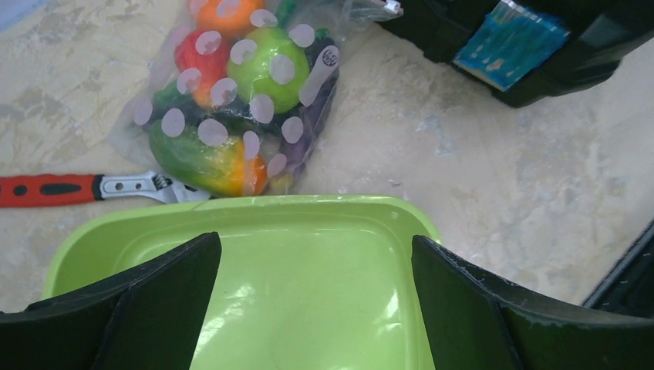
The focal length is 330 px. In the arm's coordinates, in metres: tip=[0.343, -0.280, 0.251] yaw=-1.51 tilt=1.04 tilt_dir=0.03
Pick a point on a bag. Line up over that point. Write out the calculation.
Bag: pixel (224, 119)
Where the gripper would land: (312, 250)
Offset right in the picture ~ -0.080 m
Offset up in the picture ~ 0.111 m
Picture right, in the arm's axes = (cos(yaw), sin(yaw)) = (cos(-1.51), sin(-1.51)) = (0.061, -0.998)
Picture up, in the arm's axes = (-sin(yaw), cos(yaw)) = (0.998, 0.061)
Move = offset right * picture right + offset up * picture up = -0.080 * (0.061, -0.998) + 0.111 * (0.998, 0.061) = (0.106, 0.087) m
Goal = tip + move = (0.343, -0.280) + (0.106, 0.087) = (0.449, -0.193) m
Length of the move = sqrt(0.106**2 + 0.087**2) = 0.137 m
Lined up before the move (within 0.02 m)? 0.137 >= 0.02, so no
